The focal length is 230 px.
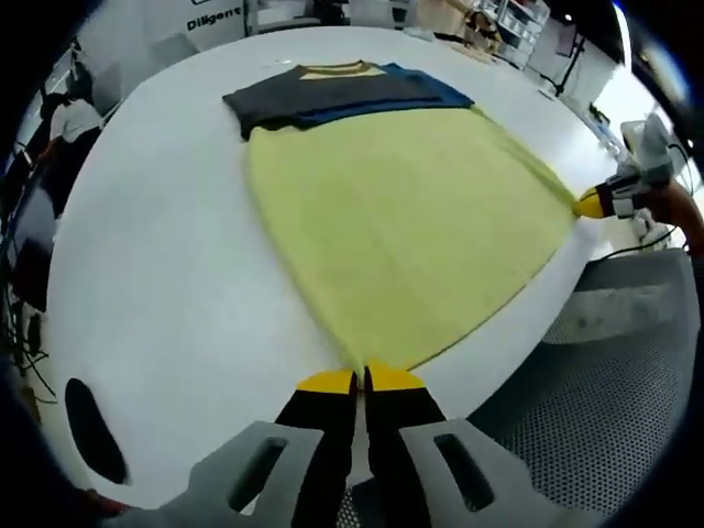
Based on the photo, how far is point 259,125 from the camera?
0.662ft

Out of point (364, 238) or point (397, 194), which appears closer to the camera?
point (364, 238)

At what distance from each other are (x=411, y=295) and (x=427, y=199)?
0.278 feet

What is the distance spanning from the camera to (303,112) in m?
0.211

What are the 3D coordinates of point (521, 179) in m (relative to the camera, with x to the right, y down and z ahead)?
(0.200, -0.102, 0.219)

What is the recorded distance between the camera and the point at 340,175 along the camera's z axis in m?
0.181

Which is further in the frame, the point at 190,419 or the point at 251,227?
the point at 251,227

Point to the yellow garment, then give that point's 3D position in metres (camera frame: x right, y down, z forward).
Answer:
(407, 220), at (0.037, -0.032, 0.170)

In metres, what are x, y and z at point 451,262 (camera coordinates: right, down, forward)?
(0.068, -0.001, 0.159)

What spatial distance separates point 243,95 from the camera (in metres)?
0.232

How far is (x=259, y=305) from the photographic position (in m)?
0.132

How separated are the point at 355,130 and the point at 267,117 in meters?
0.098

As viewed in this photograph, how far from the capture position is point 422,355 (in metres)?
0.130

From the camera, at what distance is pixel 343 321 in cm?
13.4

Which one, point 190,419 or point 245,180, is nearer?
point 190,419

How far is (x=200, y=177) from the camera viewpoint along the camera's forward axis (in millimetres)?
170

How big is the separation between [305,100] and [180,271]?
227 mm
